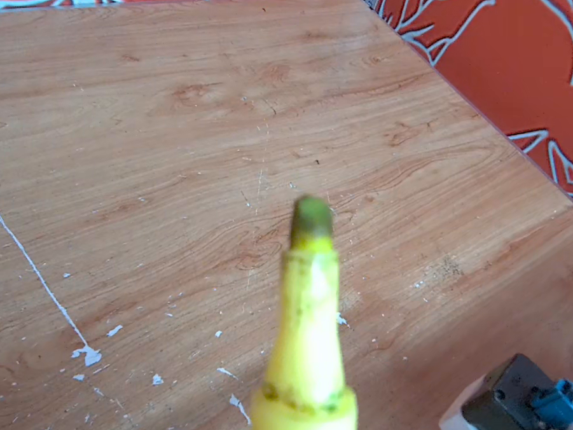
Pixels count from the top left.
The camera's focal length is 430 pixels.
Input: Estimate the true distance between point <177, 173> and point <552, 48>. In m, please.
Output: The distance separating point <177, 173> and point <552, 48> is roughly 0.516m.
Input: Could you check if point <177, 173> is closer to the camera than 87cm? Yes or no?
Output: yes
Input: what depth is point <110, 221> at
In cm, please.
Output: Point <110, 221> appears at a camera distance of 33.4cm.
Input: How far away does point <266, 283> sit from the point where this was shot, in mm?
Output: Point <266, 283> appears at a camera distance of 335mm.
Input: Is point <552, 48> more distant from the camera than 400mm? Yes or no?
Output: yes
